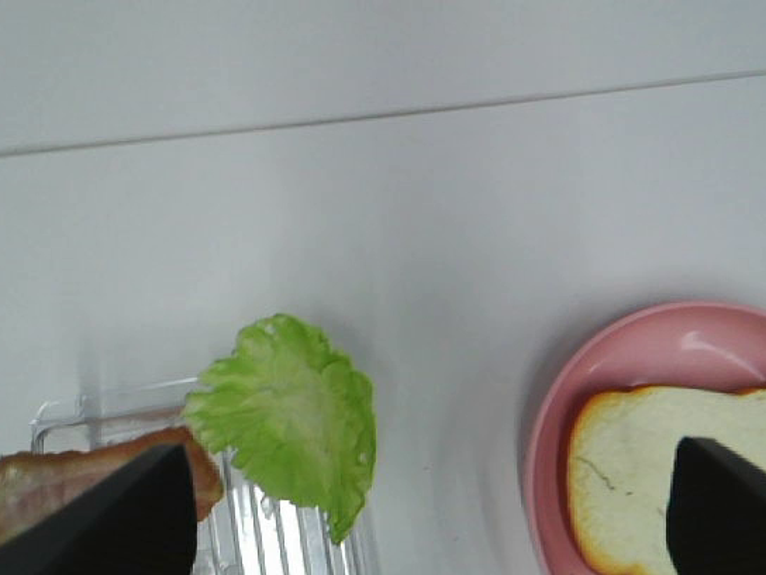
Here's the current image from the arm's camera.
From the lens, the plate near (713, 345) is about 39.1 centimeters away.
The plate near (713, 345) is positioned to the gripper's right.
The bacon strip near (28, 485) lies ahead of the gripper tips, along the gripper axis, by 14.8 centimeters.
